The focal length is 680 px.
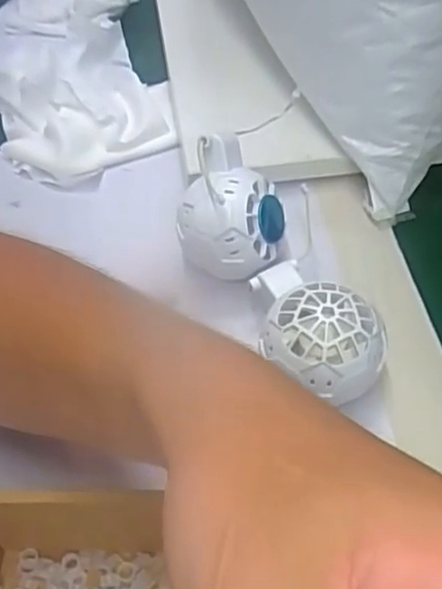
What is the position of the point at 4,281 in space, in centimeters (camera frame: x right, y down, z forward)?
(-8.8, -0.5, 27.2)

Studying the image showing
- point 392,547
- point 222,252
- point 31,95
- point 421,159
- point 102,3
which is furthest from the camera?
point 102,3

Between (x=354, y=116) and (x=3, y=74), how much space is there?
0.248 metres

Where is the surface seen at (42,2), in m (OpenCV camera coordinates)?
(-0.148, -0.241, 0.568)

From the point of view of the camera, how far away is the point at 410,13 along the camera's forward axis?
15.03 inches

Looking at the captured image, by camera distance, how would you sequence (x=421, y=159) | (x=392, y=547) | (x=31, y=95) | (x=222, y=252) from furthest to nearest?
(x=31, y=95) > (x=421, y=159) > (x=222, y=252) > (x=392, y=547)

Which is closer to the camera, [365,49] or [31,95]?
[365,49]

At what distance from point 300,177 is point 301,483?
1.096 feet

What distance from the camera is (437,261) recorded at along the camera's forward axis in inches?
18.17

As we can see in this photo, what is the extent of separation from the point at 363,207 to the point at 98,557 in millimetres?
264

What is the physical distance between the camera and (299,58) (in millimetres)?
440

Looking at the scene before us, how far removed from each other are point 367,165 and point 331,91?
0.050 m

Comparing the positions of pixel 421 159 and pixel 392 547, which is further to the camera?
pixel 421 159

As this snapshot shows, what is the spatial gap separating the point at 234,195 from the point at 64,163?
154mm

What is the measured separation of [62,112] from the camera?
48.2 cm

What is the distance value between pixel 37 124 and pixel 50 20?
116mm

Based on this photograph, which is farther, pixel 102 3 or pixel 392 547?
pixel 102 3

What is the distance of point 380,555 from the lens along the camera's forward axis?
0.125 m

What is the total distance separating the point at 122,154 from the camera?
0.473m

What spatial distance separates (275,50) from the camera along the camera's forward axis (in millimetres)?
473

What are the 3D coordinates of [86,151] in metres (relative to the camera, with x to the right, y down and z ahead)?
(-0.093, -0.098, 0.472)

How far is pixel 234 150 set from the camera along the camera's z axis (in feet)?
1.316

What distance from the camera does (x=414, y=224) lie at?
443 mm
